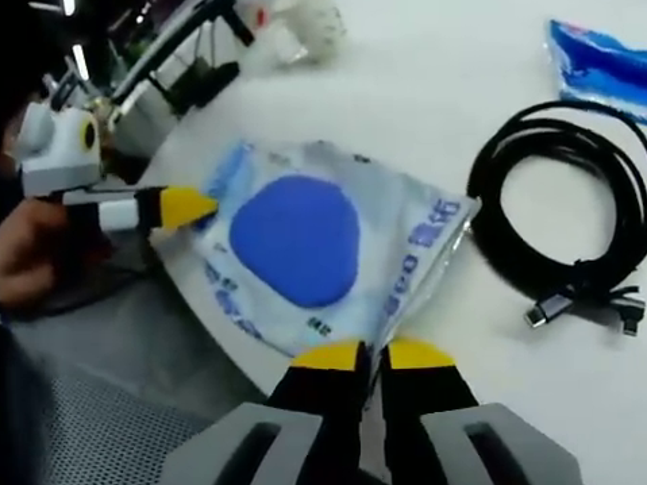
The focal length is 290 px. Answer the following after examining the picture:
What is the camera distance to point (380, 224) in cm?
14.4

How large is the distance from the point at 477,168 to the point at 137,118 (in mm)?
1739

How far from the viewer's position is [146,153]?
1.454 meters

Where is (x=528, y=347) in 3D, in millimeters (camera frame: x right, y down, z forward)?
(84, 48, 93)

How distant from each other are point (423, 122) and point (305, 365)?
16.1cm

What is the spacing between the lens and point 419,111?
6.91 inches

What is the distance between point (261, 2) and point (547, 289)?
1.202 ft

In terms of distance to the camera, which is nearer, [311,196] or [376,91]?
[311,196]

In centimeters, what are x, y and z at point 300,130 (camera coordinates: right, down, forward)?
(-2.1, -9.5, 23.2)

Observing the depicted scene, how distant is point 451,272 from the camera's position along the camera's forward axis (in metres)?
0.126

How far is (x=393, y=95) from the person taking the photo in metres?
0.195

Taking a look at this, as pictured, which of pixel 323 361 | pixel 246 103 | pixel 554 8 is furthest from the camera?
pixel 246 103

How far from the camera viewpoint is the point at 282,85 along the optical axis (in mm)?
293

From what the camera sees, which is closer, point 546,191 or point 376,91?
point 546,191

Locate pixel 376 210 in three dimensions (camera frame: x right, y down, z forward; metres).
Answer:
(0.028, -0.017, 0.148)

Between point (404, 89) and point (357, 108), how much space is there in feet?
0.134

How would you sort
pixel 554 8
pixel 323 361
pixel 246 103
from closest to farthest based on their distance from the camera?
pixel 323 361 < pixel 554 8 < pixel 246 103

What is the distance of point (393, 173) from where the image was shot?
0.147m

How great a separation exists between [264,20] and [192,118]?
0.218 meters

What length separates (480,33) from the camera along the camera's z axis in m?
0.180

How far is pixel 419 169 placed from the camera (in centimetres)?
15.7

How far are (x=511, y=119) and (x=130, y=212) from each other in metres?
0.259

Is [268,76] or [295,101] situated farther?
[268,76]
